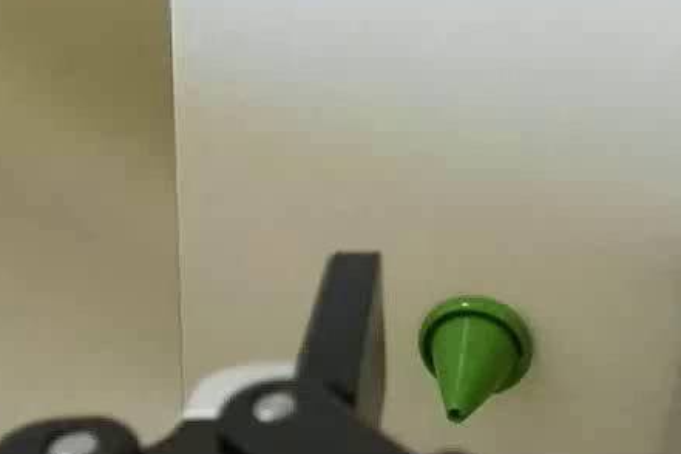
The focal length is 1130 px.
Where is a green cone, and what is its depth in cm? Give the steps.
Position in the image: (474, 352)
Edge pixels: (428, 371), (529, 328)
Apparent span = √((529 − 428)² + (371 − 328)²) = 110 px
Actual span ≈ 6.6 cm
Depth = focal length × actual span ÷ apparent span = 1130 × 6.6 ÷ 110 = 67.8 cm
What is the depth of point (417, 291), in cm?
69.0
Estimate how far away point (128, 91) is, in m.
0.953
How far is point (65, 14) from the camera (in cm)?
93.0
